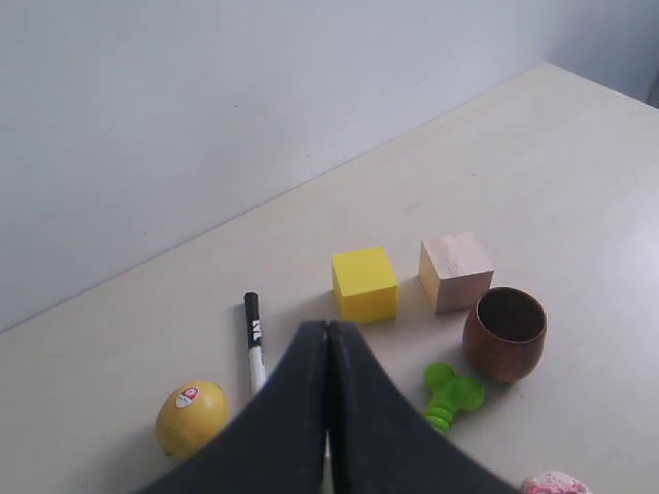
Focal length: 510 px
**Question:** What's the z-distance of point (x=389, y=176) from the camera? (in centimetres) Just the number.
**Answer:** 76.3

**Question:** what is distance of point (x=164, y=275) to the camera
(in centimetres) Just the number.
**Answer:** 64.8

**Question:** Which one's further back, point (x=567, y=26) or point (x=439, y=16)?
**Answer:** point (x=567, y=26)

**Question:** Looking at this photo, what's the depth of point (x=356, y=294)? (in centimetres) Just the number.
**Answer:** 53.6

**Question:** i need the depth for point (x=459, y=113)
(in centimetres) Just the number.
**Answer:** 87.4

